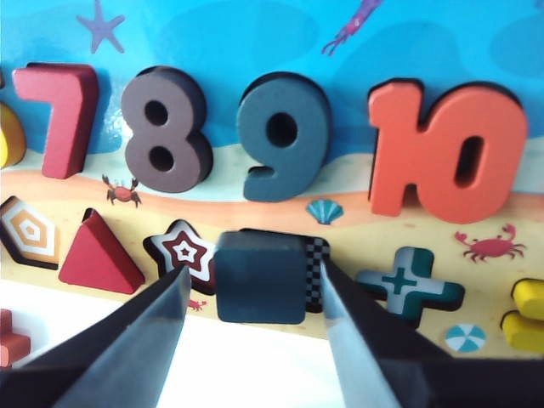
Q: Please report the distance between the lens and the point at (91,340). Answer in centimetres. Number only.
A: 7.2
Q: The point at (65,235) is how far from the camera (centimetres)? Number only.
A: 17.9
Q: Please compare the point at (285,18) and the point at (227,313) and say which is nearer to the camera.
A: point at (285,18)
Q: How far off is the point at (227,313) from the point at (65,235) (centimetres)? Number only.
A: 8.7
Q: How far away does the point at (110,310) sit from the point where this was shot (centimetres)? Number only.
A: 19.5
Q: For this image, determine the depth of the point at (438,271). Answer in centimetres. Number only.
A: 14.4
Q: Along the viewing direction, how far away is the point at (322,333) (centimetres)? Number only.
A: 16.8
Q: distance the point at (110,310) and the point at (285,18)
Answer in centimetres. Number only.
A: 16.0
